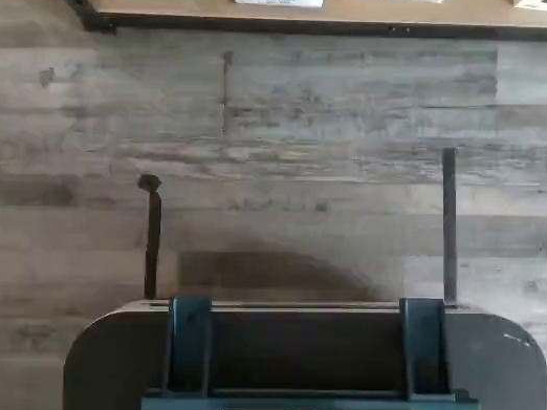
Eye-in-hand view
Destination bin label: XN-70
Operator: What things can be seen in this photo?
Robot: There is a plank floor with two dark strips on it, part of a tan surface with a black edge at the top, and a dark gripper with blue-green fingers at the bottom.
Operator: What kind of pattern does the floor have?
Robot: The floor has a streaky wood-grain pattern laid out in planks.
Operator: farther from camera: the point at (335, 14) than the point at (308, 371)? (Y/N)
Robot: Y
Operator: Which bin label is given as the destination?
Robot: The destination bin label is XN-70.
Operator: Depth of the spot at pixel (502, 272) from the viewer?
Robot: roughly 984 millimeters
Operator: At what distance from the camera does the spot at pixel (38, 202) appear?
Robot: roughly 991 millimeters
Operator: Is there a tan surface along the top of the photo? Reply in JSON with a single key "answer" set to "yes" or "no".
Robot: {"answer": "yes"}
